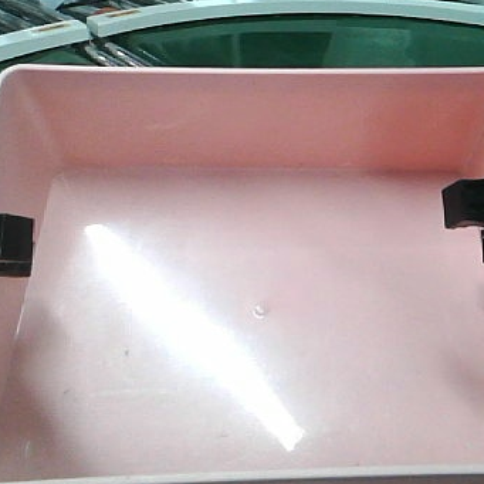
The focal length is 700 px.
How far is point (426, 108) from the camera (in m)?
0.47
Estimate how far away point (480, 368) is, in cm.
42.4
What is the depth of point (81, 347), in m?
0.43
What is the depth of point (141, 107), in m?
0.45
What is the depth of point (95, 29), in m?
1.62
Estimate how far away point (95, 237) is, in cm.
47.1
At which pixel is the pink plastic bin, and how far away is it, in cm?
(240, 276), 45.7 cm
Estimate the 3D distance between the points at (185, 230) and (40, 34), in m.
1.22
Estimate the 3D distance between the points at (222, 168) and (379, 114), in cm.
12.2
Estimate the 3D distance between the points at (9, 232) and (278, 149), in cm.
22.5
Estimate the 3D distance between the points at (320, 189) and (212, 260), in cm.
9.4
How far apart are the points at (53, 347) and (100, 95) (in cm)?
15.8
